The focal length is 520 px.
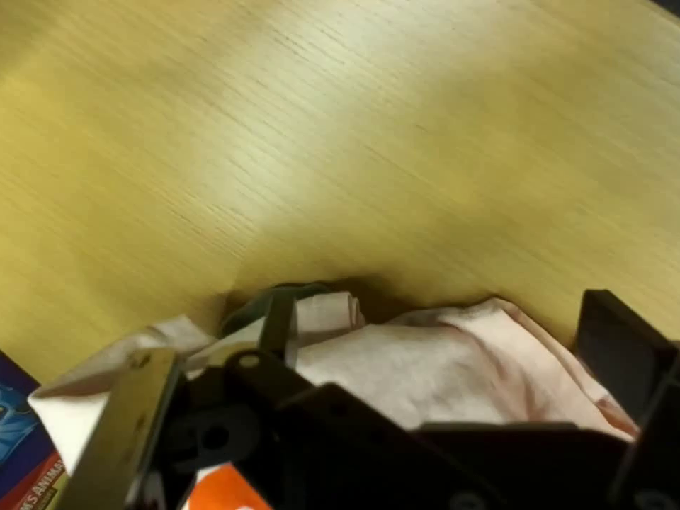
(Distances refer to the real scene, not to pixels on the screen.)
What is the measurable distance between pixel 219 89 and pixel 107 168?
0.090 metres

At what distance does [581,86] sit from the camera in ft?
0.711

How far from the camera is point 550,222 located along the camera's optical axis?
0.784 ft

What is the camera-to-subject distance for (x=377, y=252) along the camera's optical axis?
10.64 inches

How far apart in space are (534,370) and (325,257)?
0.119m

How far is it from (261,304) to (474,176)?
0.434ft

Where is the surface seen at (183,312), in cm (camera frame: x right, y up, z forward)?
(-9.7, -3.5, 32.3)

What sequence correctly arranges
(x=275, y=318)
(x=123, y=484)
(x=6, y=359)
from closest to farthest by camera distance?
(x=123, y=484) < (x=275, y=318) < (x=6, y=359)

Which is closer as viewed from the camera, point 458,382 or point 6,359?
point 458,382

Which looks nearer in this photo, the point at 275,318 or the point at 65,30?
the point at 275,318

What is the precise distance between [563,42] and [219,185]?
0.180m

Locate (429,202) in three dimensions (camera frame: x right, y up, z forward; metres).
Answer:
(0.044, 0.025, 0.253)

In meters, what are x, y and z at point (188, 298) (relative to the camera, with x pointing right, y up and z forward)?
(-0.092, -0.027, 0.319)

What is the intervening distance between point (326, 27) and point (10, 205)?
238 mm

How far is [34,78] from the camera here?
0.973 ft

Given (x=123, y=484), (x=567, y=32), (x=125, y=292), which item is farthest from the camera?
(x=125, y=292)

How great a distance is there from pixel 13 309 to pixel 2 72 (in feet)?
0.537

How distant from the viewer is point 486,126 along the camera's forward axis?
23.3cm

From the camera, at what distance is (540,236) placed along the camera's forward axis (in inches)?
9.54

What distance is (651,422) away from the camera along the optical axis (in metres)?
0.087

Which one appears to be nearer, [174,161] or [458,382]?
[458,382]

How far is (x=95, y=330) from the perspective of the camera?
35.2cm

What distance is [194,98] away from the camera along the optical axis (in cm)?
27.1
